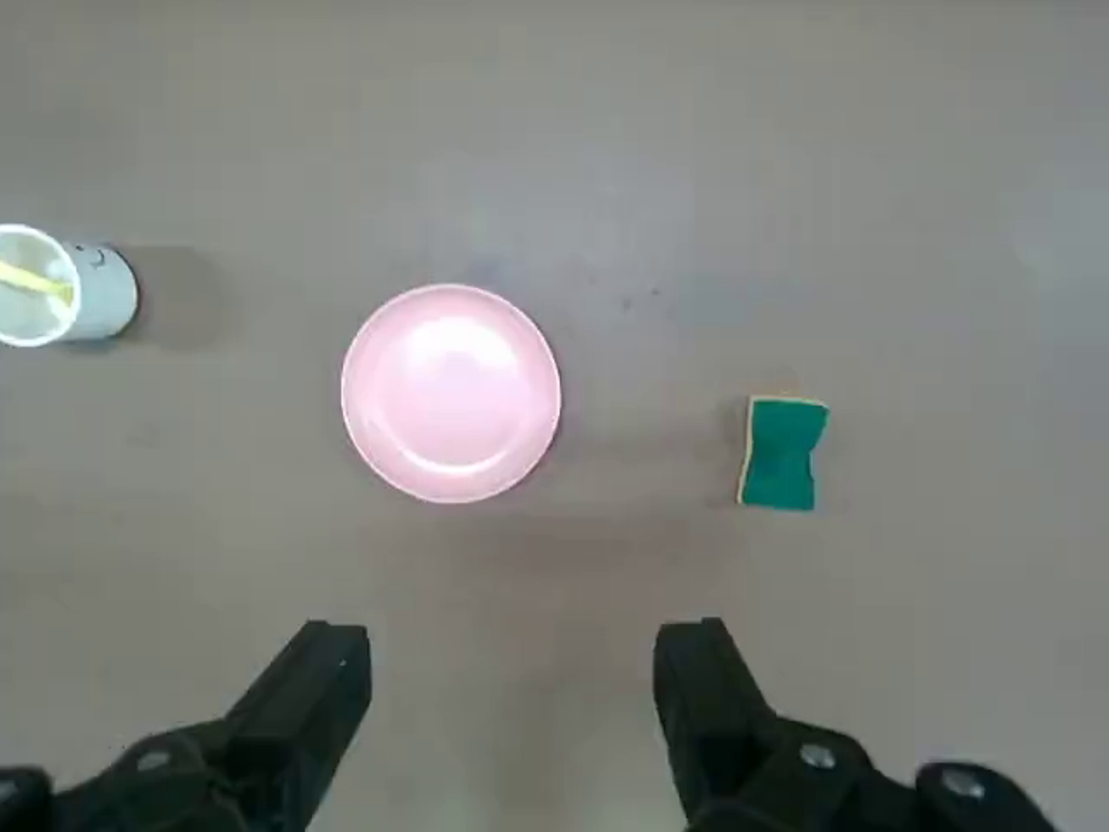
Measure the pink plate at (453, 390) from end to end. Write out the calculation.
Physical size ≈ 19.9 cm
Endpoints: (342, 393), (560, 393)
Size in pixels = 560 - 342 = 218 px
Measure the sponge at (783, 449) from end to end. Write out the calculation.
Physical size ≈ 10.1 cm
Endpoints: (776, 506), (790, 398)
Size in pixels = √((790 - 776)² + (506 - 398)²) = 109 px
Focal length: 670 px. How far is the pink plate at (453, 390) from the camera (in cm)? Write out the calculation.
Depth = focal length · physical size / size in pixels = 670 · 19.9 / 218 = 61.2 cm
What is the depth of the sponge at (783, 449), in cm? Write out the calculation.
Depth = focal length · physical size / size in pixels = 670 · 10.1 / 109 = 62.1 cm
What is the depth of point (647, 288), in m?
0.619
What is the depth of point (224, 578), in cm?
65.9
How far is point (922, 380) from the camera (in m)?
0.630
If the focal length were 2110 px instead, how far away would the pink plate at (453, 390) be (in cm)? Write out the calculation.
Depth = focal length · physical size / size in pixels = 2110 · 19.9 / 218 = 192.6 cm
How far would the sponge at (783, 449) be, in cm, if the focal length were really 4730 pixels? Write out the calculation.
Depth = focal length · physical size / size in pixels = 4730 · 10.1 / 109 = 438.3 cm
